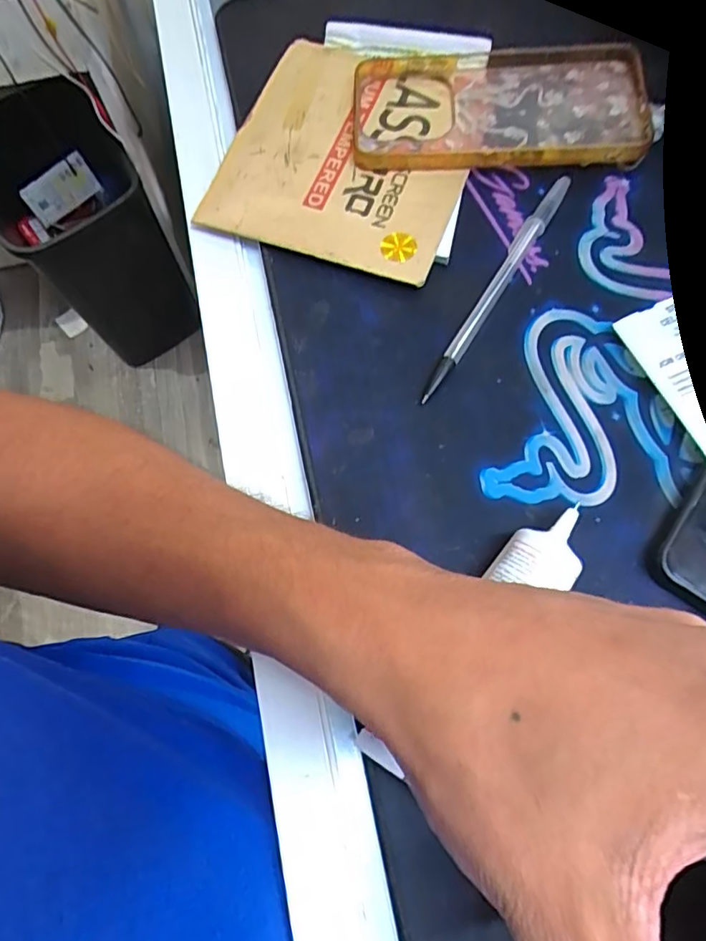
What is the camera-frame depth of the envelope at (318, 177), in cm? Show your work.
Edge pixels: (241, 126), (453, 210)
Real size across the view ≈ 13.3 cm
Apparent size = √((453 − 241)² + (210 − 126)²) = 228 px
Focal length ≈ 570 px
Distance = focal length × real size ÷ apparent size = 570 × 13.3 ÷ 228 = 33.2 cm
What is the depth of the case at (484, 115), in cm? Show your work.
Edge pixels: (353, 112), (650, 104)
Real size across the view ≈ 17.6 cm
Apparent size = √((650 − 353)² + (112 − 104)²) = 297 px
Distance = focal length × real size ÷ apparent size = 570 × 17.6 ÷ 297 = 33.8 cm
